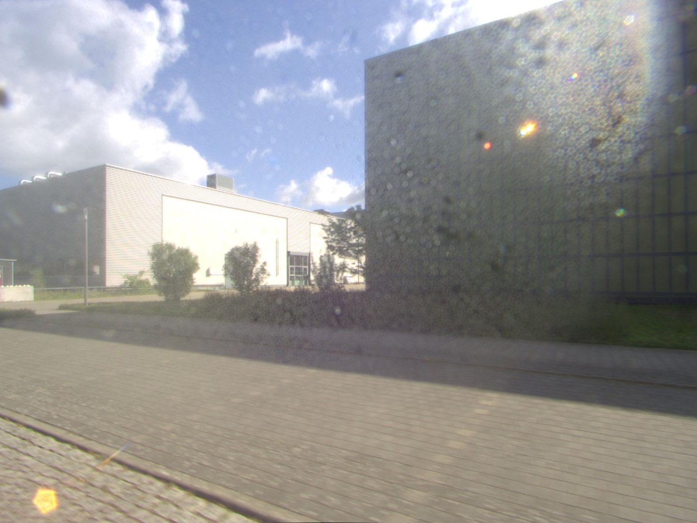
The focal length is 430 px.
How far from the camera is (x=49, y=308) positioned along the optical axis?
1766 cm

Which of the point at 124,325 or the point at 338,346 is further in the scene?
the point at 124,325

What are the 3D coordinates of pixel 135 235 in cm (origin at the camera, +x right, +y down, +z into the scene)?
(-1560, -186, 3038)

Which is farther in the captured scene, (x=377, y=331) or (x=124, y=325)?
(x=124, y=325)

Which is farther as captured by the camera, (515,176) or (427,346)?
(515,176)

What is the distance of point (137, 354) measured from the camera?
7.69 meters

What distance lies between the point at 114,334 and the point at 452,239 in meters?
12.2

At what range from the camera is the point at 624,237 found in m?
14.3

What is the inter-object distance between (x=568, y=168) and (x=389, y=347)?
35.4 feet

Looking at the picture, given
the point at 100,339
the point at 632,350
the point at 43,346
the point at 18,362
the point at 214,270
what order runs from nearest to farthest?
the point at 18,362 → the point at 632,350 → the point at 43,346 → the point at 100,339 → the point at 214,270

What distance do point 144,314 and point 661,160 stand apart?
58.1 ft

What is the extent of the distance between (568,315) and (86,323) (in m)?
12.6

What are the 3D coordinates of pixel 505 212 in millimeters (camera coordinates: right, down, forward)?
(5724, -1706, 16091)

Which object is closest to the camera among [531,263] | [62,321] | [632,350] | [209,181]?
[632,350]

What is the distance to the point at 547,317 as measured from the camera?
29.6 ft

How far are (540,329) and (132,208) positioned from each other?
29364mm

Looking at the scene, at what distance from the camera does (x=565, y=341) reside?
8.64m

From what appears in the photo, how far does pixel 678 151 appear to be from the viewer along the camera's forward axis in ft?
45.2

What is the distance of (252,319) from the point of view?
1272 centimetres

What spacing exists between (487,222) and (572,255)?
299 centimetres

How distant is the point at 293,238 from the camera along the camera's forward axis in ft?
157

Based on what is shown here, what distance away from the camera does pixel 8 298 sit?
21.3m

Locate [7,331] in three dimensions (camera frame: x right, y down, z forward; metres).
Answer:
(-9.01, 1.76, 10.75)
